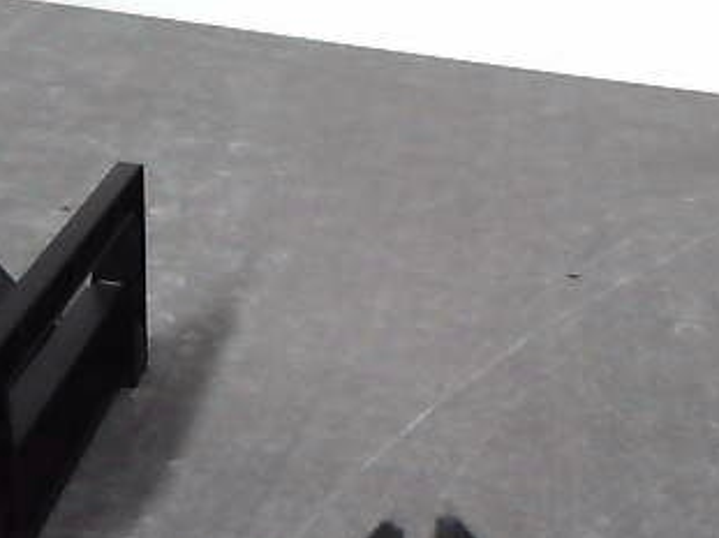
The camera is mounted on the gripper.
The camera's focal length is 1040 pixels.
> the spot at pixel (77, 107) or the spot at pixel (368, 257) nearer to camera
spot at pixel (368, 257)
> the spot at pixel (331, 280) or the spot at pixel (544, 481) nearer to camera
spot at pixel (544, 481)
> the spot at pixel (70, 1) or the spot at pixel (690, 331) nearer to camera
spot at pixel (690, 331)
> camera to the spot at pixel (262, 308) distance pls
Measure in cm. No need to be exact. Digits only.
41
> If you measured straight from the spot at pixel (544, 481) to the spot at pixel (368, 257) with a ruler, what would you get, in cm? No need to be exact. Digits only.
15
